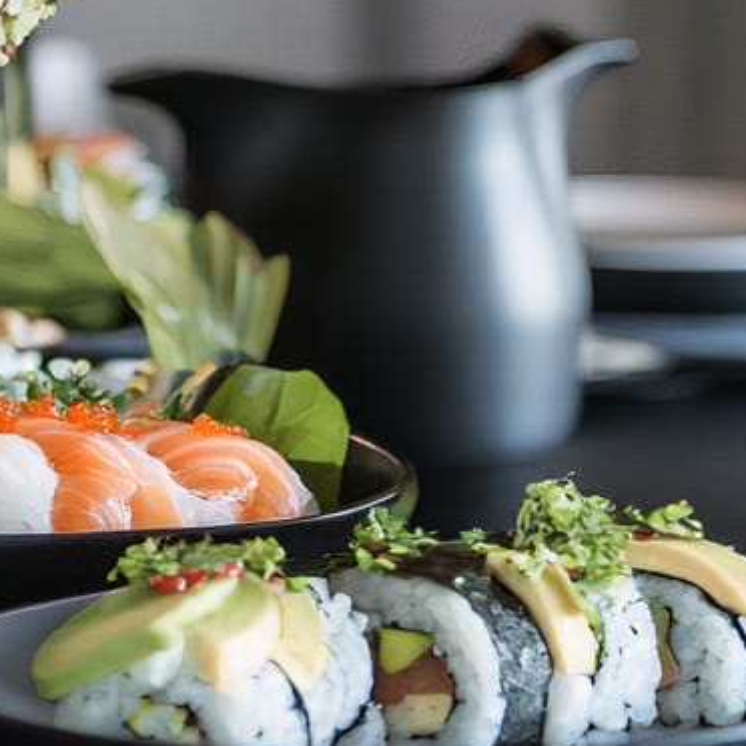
Q1. Width of the sushi roll near (x=209, y=656) please. Answer in metres. Format: JSON
A1. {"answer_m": 0.05}

Q2. The black pitcher near (x=414, y=237): how wide (metres)? Format: JSON
A2. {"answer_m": 0.16}

Q3. distance from the black pitcher near (x=414, y=237) to the sushi roll near (x=209, y=656) (metres)? Format: JSON
A3. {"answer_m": 0.48}

Q4. Estimate the camera's range to the sushi roll near (x=209, y=656). Answer in metres. Format: JSON
A4. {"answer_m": 1.25}

Q5. The length of the sushi roll near (x=209, y=656) is what (metres)? Format: JSON
A5. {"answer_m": 0.07}

Q6. Depth to the black pitcher near (x=414, y=237), please. Answer in metres. Format: JSON
A6. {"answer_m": 1.72}

